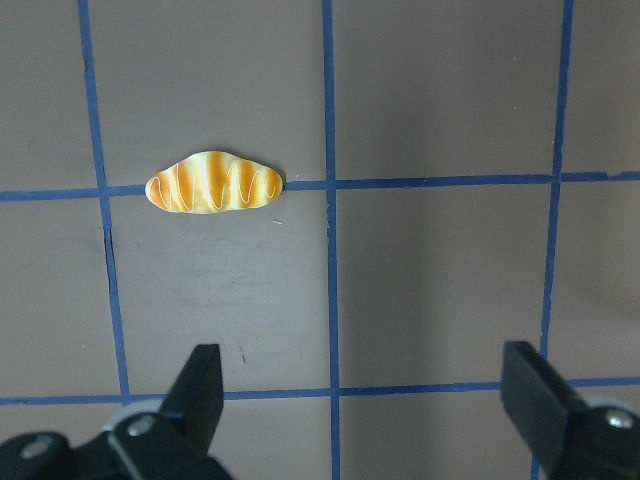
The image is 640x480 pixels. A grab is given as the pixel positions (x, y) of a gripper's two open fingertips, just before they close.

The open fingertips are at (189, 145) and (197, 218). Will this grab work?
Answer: Yes

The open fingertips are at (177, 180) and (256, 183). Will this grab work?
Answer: No

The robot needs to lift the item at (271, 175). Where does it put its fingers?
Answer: [[214, 141], [219, 220]]

